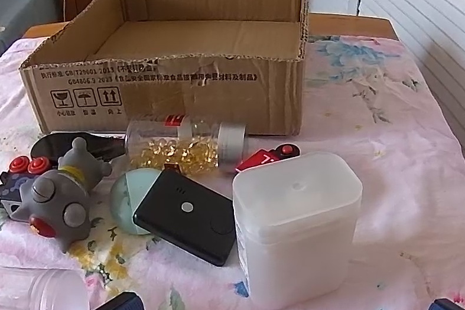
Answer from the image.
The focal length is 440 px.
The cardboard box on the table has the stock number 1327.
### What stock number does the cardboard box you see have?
The cardboard box has the stock number 1327.

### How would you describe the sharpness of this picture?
Slightly soft and grainy

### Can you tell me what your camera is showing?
A table with a floral cloth holds a cardboard box, a white plastic container, a clear bottle of golden capsule-like pieces, a flat black device and some toy-like objects.

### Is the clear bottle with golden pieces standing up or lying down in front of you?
The bottle is lying on its side.

### How much length does the square lid at 296,227 have? Give it in inches. Reply in plain English.
2.6 inches end to end.

